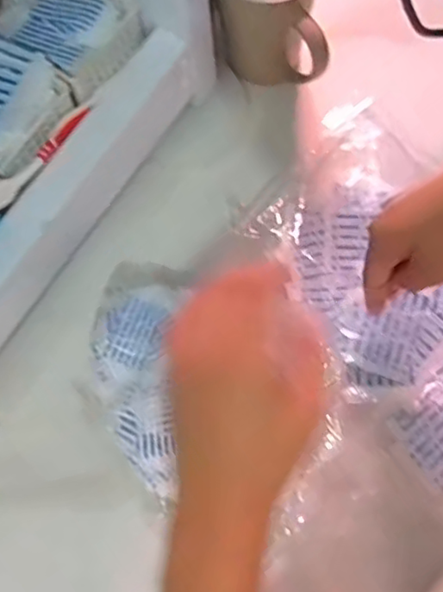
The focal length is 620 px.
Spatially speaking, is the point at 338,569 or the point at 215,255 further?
the point at 215,255

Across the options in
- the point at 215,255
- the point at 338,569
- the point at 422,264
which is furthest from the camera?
the point at 215,255

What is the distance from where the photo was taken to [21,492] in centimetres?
44.2

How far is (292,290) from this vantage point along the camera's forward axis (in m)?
0.455

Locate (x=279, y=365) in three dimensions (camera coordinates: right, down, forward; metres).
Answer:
(0.029, 0.035, 0.307)

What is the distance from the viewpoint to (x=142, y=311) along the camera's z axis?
454 millimetres

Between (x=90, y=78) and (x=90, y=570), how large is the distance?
336 millimetres

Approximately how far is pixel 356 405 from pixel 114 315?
185 millimetres

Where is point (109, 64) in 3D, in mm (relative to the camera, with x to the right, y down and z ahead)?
(-76, -159, 452)

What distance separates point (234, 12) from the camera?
1.512ft

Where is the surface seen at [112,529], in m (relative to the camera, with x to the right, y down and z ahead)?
(-0.076, 0.165, 0.439)

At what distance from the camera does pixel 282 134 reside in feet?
1.664

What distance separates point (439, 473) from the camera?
418 millimetres

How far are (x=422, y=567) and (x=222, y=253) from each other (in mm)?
251

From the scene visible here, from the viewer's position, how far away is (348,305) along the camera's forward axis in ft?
1.481

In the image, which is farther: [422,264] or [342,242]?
[342,242]

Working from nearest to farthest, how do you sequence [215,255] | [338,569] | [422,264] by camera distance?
[422,264]
[338,569]
[215,255]

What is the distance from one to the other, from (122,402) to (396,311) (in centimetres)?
20.6

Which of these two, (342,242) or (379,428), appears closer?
(379,428)

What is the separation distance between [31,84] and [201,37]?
0.393 feet

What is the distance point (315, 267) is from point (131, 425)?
175 mm

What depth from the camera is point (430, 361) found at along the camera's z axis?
44.3 cm

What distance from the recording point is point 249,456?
0.297 meters
